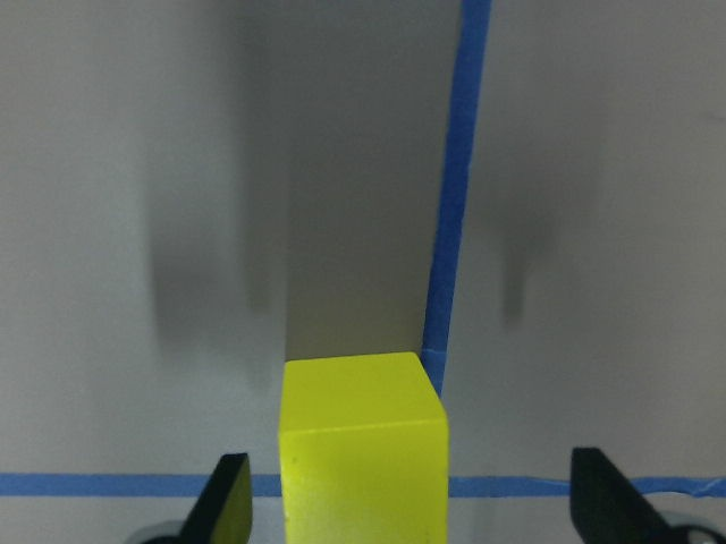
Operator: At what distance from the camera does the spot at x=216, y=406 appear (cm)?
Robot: 19.8 cm
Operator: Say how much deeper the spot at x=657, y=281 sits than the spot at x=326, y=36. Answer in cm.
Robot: 3.4 cm
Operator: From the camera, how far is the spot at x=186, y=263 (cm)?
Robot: 18.3 cm
